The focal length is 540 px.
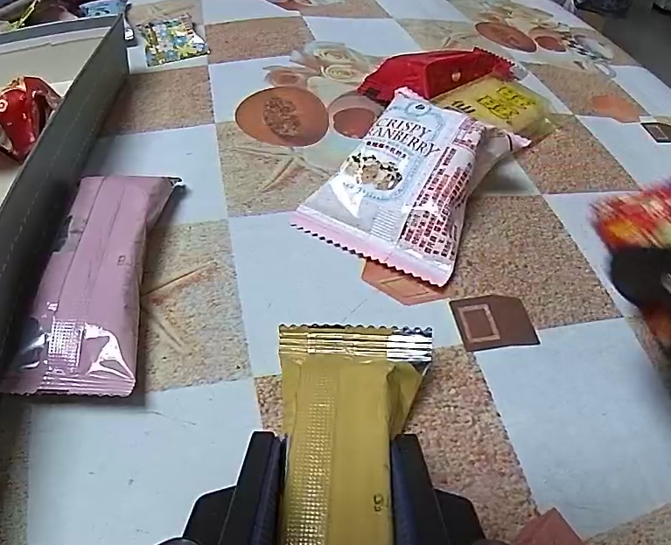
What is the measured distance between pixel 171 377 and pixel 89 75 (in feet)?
0.438

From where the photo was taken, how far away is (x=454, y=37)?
32.3 cm

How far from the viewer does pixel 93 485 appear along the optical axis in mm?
114

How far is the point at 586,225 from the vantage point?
0.199 metres

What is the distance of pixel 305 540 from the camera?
0.312 feet

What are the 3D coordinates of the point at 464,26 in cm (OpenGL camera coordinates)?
(8.9, 17.2, -34.0)

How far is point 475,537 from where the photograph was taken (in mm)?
81

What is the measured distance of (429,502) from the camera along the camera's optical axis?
0.290 ft

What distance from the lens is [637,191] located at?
22.1 cm

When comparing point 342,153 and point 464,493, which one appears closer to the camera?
point 464,493

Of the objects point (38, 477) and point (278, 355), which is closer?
point (38, 477)

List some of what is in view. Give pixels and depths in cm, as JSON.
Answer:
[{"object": "checked table", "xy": [590, 386], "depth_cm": 14.6}, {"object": "pink pack", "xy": [101, 289], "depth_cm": 13.9}]

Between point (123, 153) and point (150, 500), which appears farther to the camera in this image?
point (123, 153)

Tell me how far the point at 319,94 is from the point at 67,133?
12.0 centimetres

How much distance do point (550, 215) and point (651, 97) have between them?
18.1 centimetres

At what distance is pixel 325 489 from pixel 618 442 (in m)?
0.089

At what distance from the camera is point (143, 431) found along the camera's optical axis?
126 mm

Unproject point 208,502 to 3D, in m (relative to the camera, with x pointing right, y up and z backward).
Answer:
(-0.024, -0.043, -0.092)
